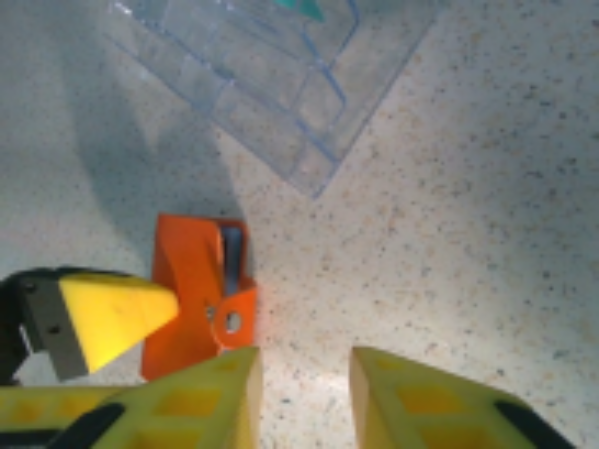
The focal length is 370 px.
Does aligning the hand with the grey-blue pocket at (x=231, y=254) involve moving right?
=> nope
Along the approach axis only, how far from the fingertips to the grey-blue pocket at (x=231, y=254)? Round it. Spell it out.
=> eleven centimetres
